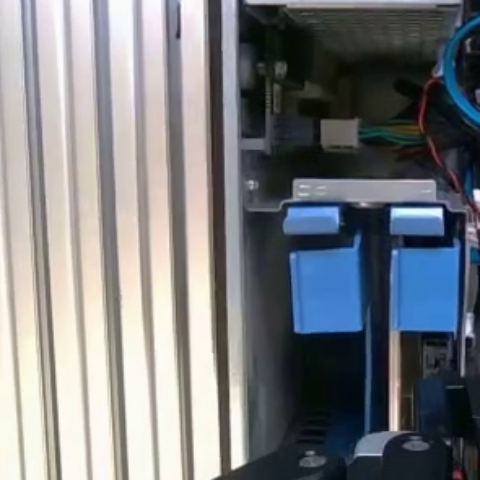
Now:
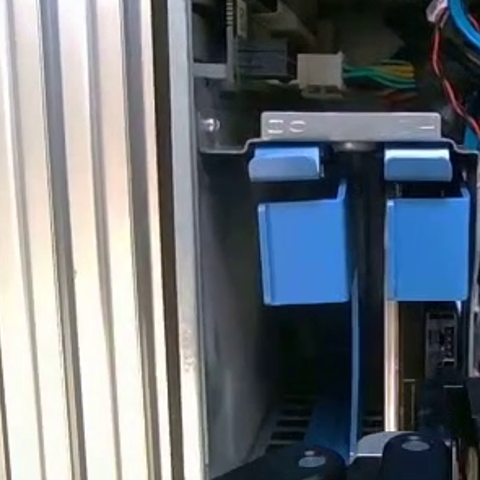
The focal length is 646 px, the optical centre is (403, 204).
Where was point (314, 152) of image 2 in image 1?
[335, 211]
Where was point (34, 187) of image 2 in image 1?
[87, 222]
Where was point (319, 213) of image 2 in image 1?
[339, 259]
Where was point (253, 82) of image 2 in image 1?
[285, 148]
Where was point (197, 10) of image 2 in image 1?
[243, 94]
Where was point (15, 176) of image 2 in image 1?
[71, 212]
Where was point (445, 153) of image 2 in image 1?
[439, 212]
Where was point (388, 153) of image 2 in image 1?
[393, 212]
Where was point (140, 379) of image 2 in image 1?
[177, 393]
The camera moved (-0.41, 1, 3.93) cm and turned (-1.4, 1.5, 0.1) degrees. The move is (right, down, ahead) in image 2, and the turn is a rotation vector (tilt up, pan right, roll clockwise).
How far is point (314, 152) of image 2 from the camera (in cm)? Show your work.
Match in image 1: (335, 211)
Lens distortion: small
With the camera's turn undone = (335, 211) rotated by (1.4, -1.5, -0.1) degrees = (318, 195)
Parallax in y = 195 - 152 = 43 px
Pixels from centre = 195 - 204 = -9 px
Depth = (focal length · move down - pixels from centre · move ahead) / parallax = (646 · 1 - (-9) · 3.93) / 43 = (646 - (-35.37)) / 43 = 681.37 / 43 = 15.8 cm
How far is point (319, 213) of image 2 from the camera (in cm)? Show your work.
Match in image 1: (339, 259)
Lens distortion: small
With the camera's turn undone = (339, 259) rotated by (1.4, -1.5, -0.1) degrees = (322, 243)
Parallax in y = 243 - 213 = 30 px
Pixels from centre = 243 - 204 = 39 px
Depth = (focal length · move down - pixels from centre · move ahead) / parallax = (646 · 1 - 39 · 3.93) / 30 = (646 - 153.27) / 30 = 492.73 / 30 = 16.4 cm
